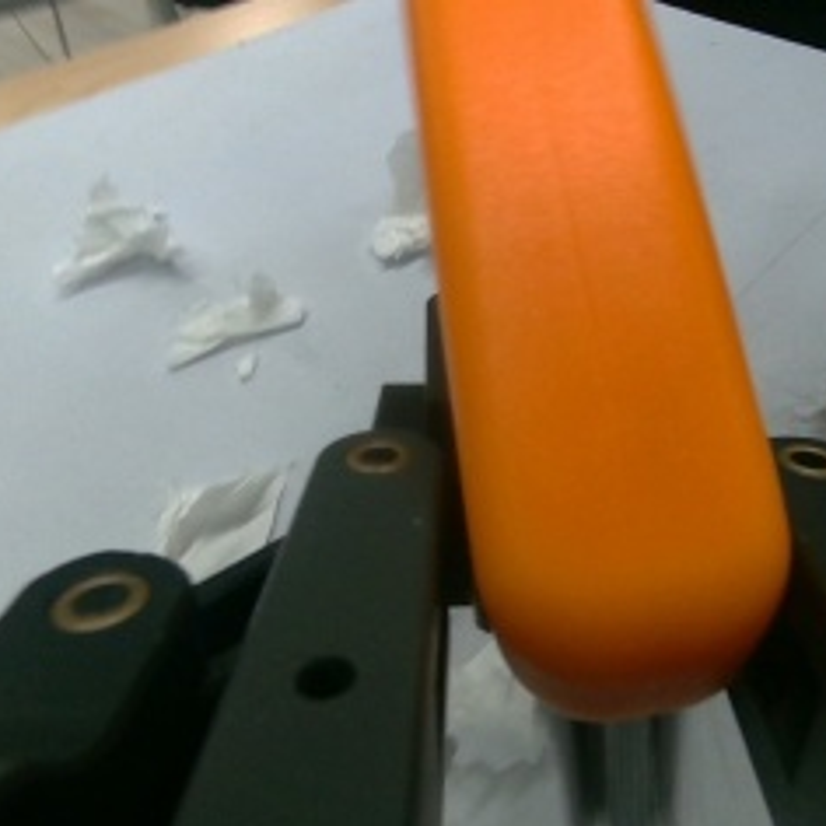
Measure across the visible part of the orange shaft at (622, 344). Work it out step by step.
Real size: about 2.9 cm
Edge pixels: (450, 369), (734, 328)
Size in the image = sqrt((734 - 450)^2 + (369 - 328)^2) = 287 px
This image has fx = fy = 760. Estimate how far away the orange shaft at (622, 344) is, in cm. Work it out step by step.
Depth = focal length * real size / size in the image = 760 * 2.9 / 287 = 7.7 cm
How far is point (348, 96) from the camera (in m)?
0.350
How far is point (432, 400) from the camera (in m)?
0.100
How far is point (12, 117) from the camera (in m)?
0.375
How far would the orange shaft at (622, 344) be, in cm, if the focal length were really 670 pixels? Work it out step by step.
Depth = focal length * real size / size in the image = 670 * 2.9 / 287 = 6.8 cm
